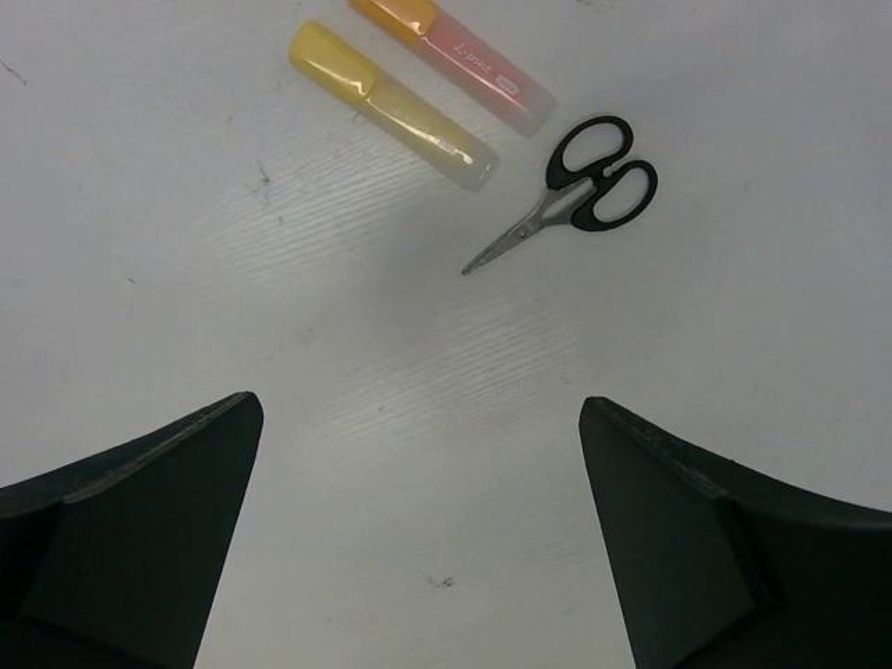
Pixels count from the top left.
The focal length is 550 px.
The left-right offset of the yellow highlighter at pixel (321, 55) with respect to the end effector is 2.1 inches left.
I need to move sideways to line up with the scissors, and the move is 2.8 inches right.
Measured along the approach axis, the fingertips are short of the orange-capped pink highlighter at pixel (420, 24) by 8.0 inches.
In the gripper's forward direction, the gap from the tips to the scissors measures 6.9 inches.
